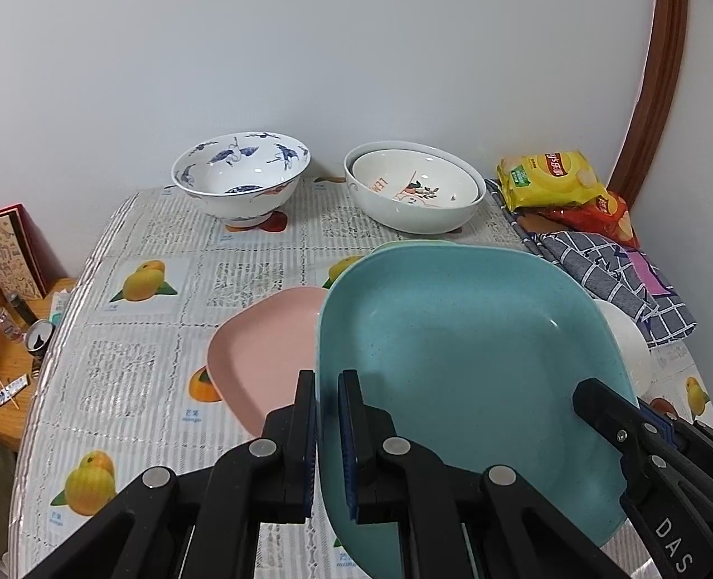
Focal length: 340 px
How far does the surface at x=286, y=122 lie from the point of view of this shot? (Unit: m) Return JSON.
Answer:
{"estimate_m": 0.469}
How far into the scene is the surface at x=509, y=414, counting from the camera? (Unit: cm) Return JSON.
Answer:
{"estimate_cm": 13.6}
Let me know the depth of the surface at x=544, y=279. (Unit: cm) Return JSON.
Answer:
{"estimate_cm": 15.5}
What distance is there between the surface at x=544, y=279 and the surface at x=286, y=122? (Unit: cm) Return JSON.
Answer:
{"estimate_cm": 44.7}
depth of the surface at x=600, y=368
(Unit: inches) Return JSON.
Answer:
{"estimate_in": 5.2}
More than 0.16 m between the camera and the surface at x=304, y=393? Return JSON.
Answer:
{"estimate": false}
